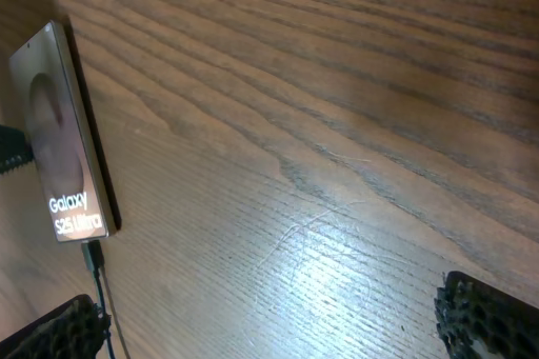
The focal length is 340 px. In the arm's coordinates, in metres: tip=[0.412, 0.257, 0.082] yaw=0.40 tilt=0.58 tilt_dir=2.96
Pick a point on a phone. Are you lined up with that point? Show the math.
Phone: at (41, 62)
Spot straight below the gripper: (342, 238)
Error right in the picture ≈ -0.225 m
Error up in the picture ≈ 0.107 m
Picture right, in the arm's axes = (cos(yaw), sin(yaw)) = (cos(0.40), sin(0.40)) = (0.921, 0.389)
Picture up, in the arm's axes = (-sin(yaw), cos(yaw)) = (-0.389, 0.921)
Move = error right * picture right + error up * picture up = -0.225 * (0.921, 0.389) + 0.107 * (-0.389, 0.921) = (-0.249, 0.011) m
Goal = tip + move = (0.412, 0.257) + (-0.249, 0.011) = (0.163, 0.268) m
Length of the move = sqrt((-0.249)^2 + 0.011^2) = 0.249 m
Lined up (within 0.02 m)? 0.249 >= 0.02, so no
